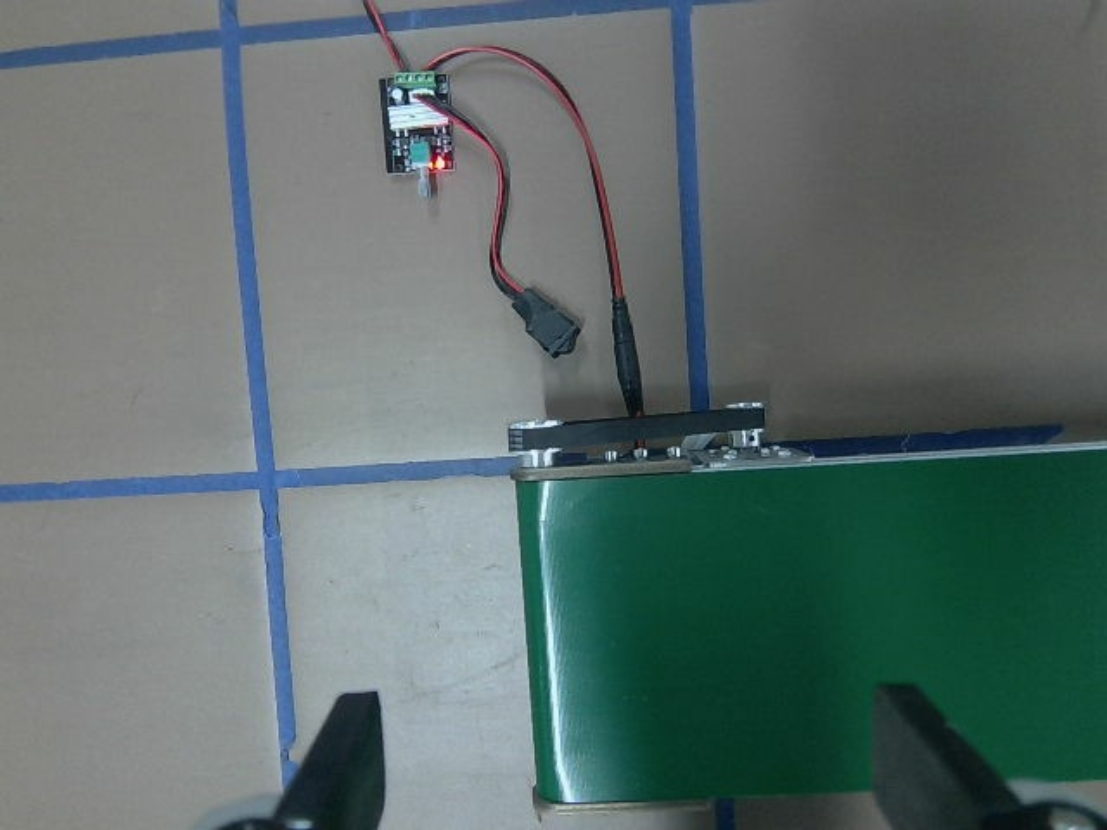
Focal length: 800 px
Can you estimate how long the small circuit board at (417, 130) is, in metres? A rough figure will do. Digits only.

0.05

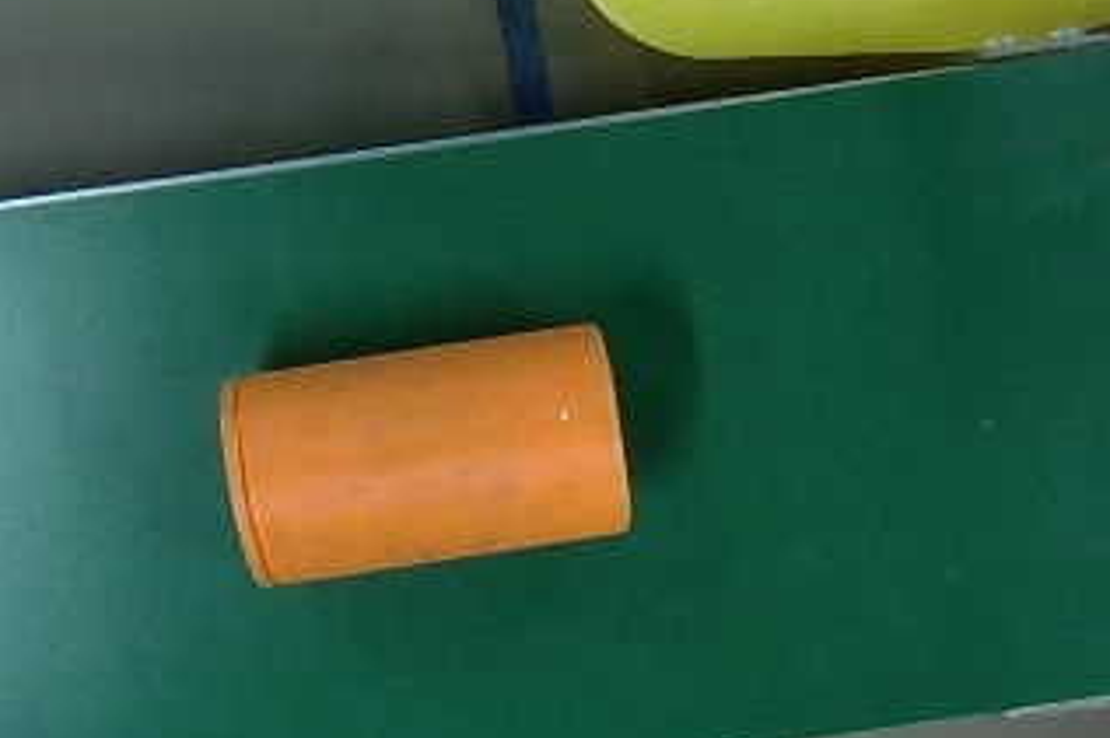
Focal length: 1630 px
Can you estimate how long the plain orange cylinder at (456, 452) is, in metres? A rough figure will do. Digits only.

0.08

